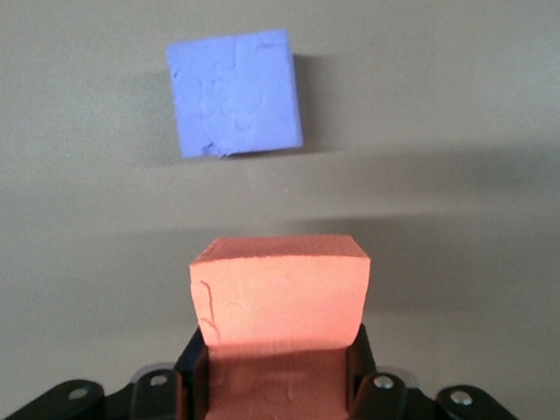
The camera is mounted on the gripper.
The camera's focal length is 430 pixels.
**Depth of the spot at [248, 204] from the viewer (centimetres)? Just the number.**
28.7

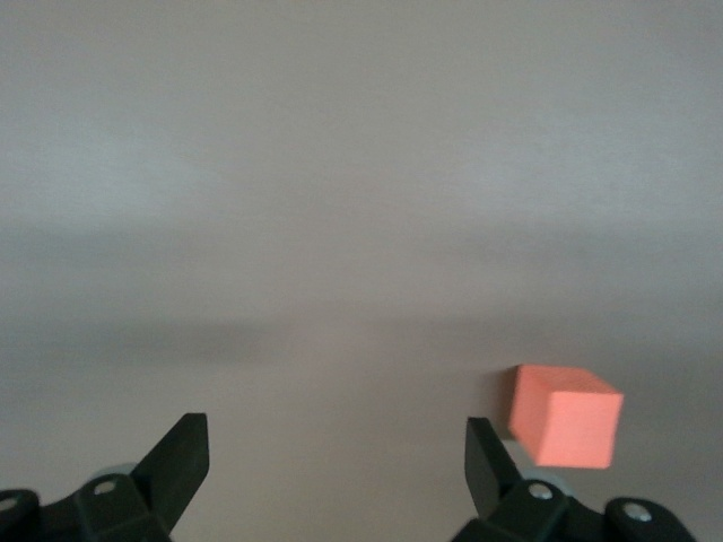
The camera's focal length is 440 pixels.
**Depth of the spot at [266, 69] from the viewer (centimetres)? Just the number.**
34.0

